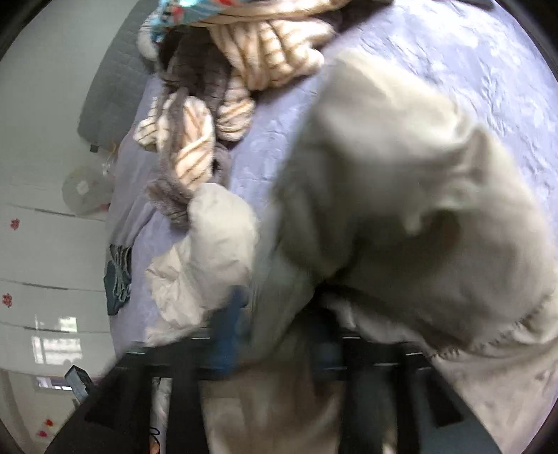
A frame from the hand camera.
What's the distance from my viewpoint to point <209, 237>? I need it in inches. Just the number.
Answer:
6.8
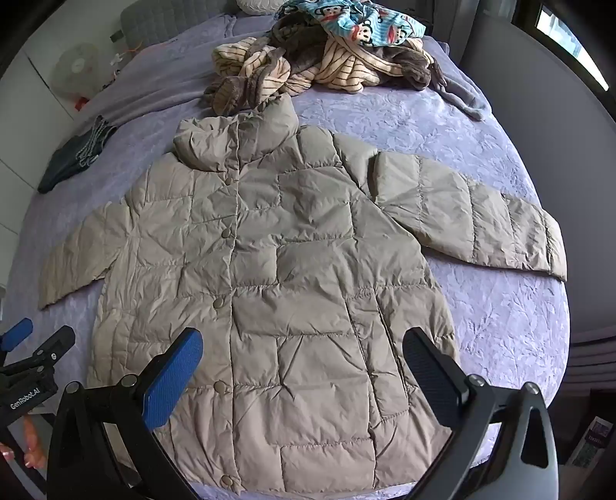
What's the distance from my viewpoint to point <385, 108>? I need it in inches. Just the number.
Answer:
15.7
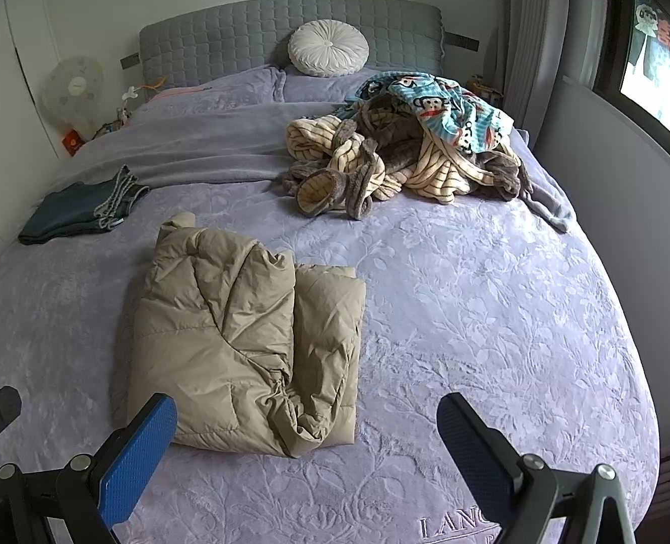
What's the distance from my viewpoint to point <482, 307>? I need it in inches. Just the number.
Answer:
18.0
